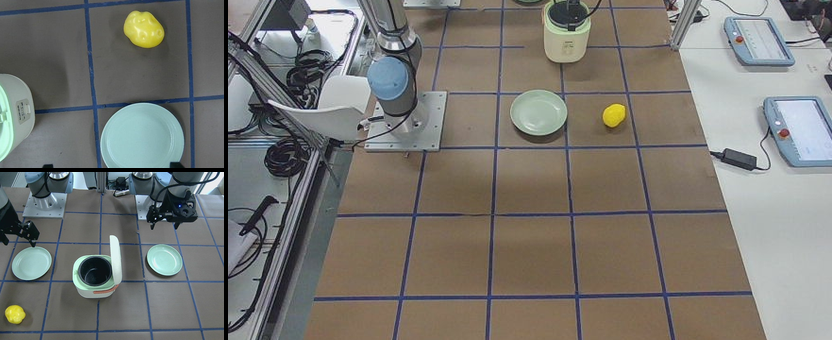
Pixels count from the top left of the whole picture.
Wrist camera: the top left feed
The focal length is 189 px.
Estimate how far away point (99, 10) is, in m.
0.45
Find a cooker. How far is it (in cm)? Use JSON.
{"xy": [3, 103], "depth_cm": 30.9}
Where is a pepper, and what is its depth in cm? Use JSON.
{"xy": [144, 28], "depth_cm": 40.6}
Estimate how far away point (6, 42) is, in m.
0.45
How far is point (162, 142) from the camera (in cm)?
47.5
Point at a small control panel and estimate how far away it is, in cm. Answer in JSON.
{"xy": [23, 112], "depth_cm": 37.1}
